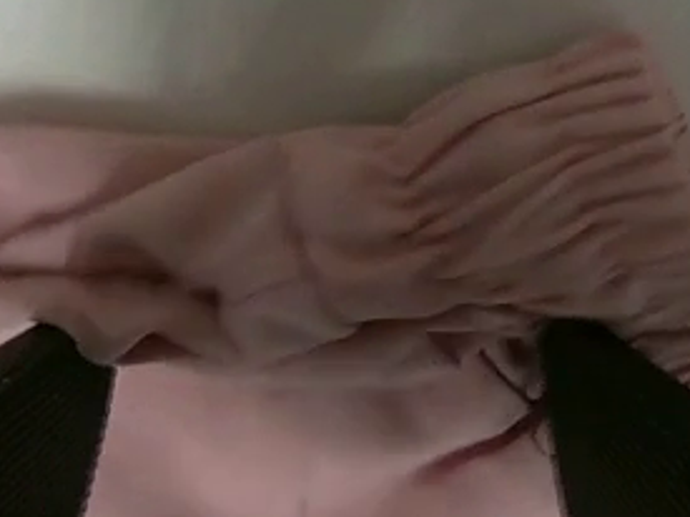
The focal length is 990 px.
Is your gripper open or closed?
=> Your gripper is open, with its two dark fingers spread well apart.
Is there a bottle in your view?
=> No, there isn't one.
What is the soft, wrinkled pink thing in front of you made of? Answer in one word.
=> Fabric
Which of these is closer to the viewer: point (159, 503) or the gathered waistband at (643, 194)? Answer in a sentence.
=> The gathered waistband at (643, 194) is in front.
